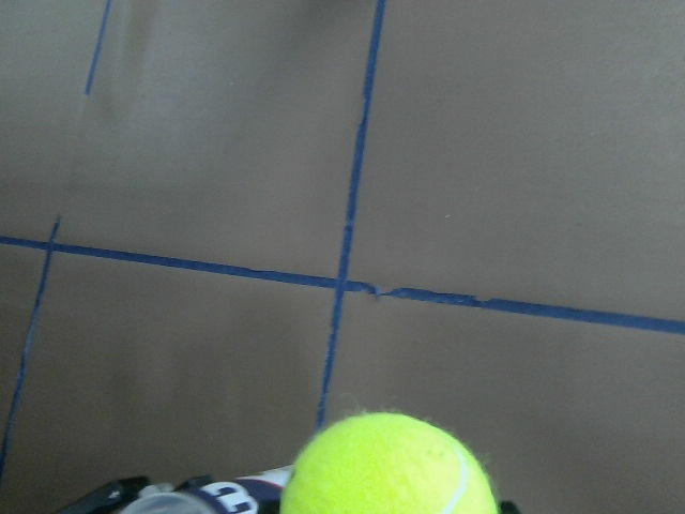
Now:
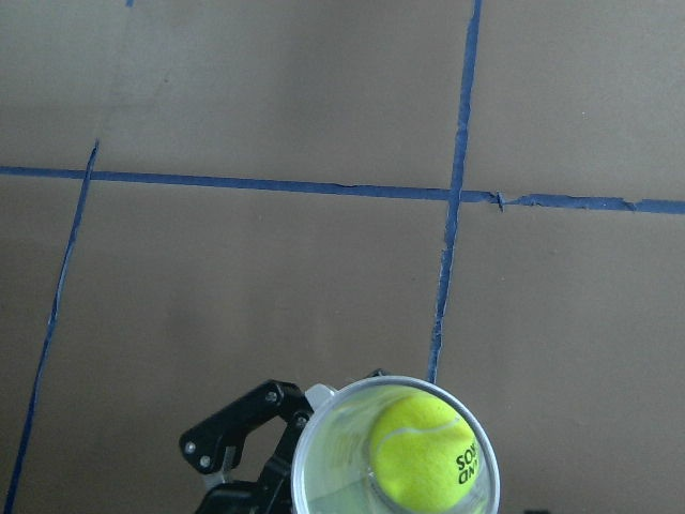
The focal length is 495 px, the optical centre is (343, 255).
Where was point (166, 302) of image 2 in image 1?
[112, 362]
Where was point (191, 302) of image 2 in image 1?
[131, 363]
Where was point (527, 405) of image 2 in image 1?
hidden
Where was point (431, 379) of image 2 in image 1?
hidden
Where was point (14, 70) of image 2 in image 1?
out of view
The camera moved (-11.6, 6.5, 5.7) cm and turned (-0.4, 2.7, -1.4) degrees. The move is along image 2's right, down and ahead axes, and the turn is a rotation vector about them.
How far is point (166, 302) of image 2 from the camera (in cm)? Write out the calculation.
Match in image 1: (112, 362)
Lens distortion: small
Without the rotation = (112, 362) rotated by (0.4, -2.7, 1.4) degrees = (81, 355)
Parallax in x = 81 - 166 = -85 px
Pixels from centre = 81 - 343 = -262 px
Depth = (focal length · move right - pixels from centre · move ahead) / parallax = (495 · (-11.6) - (-262) · 5.7) / (-85) = (-5742 - (-1493.4)) / (-85) = -4248.6 / (-85) = 50.0 cm
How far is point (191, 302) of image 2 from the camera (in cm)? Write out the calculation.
Match in image 1: (131, 363)
Lens distortion: small
Without the rotation = (131, 363) rotated by (0.4, -2.7, 1.4) degrees = (101, 356)
Parallax in x = 101 - 191 = -90 px
Pixels from centre = 101 - 343 = -242 px
Depth = (focal length · move right - pixels from centre · move ahead) / parallax = (495 · (-11.6) - (-242) · 5.7) / (-90) = (-5742 - (-1379.4)) / (-90) = -4362.6 / (-90) = 48.5 cm
